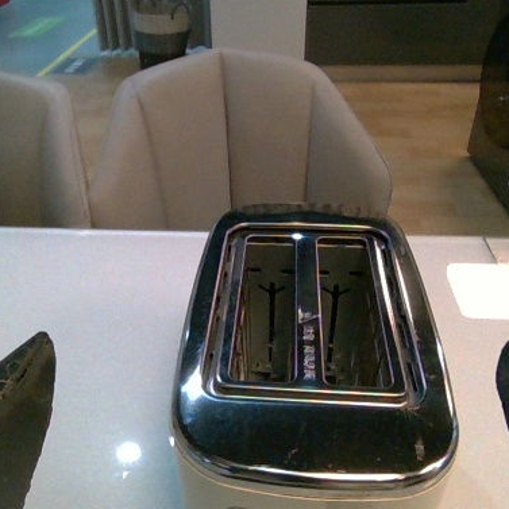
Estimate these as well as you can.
> Alignment to the toaster at (312, 378), two components please: lateral and vertical.
Right: 36mm and down: 147mm.
> Report the distance the toaster at (312, 378) lies ahead of the fingertips along the gripper's heading.
141mm.
